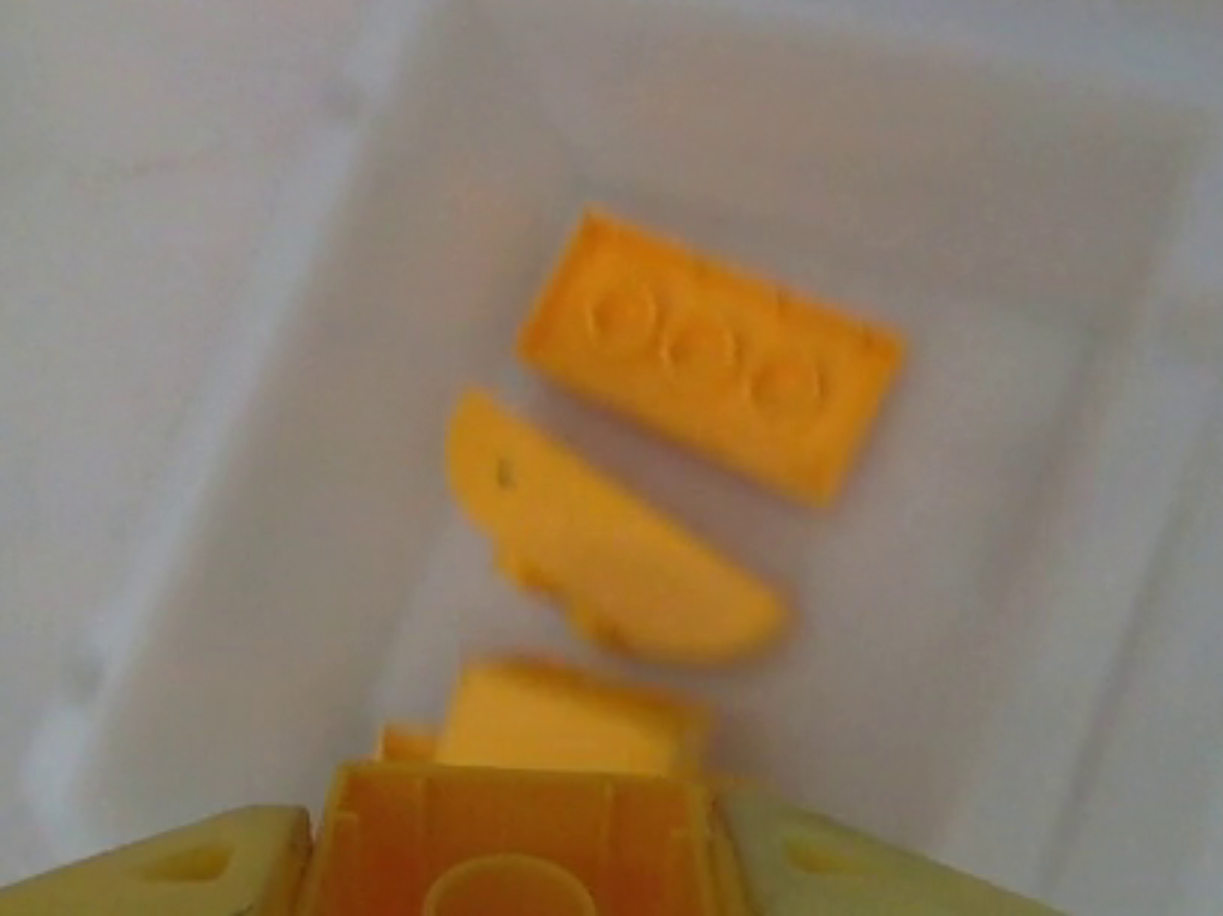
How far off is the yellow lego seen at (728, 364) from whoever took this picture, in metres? around 0.204 metres
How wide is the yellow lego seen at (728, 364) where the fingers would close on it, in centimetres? around 3.2 centimetres
